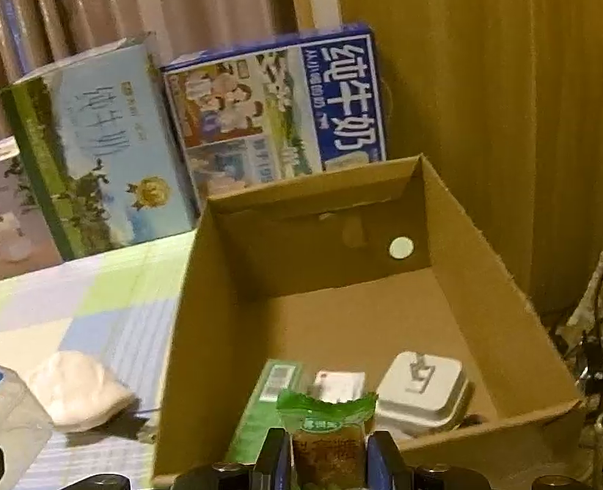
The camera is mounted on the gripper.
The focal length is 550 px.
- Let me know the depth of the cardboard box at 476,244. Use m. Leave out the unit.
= 0.385
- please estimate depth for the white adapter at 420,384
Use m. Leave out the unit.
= 0.394
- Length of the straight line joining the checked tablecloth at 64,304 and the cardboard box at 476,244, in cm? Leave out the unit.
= 51.8
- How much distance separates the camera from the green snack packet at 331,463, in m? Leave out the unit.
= 0.132
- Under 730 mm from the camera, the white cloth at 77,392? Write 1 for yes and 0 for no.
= 1
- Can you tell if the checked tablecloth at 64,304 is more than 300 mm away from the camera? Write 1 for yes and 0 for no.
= 1
